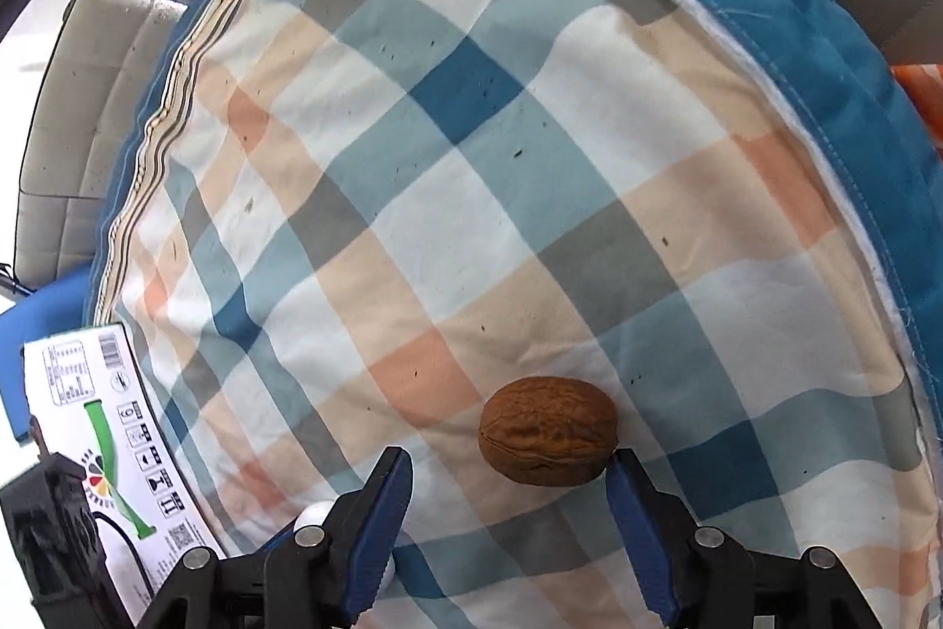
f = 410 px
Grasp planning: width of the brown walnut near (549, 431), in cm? 4.4 cm
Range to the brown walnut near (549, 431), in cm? 12.0 cm
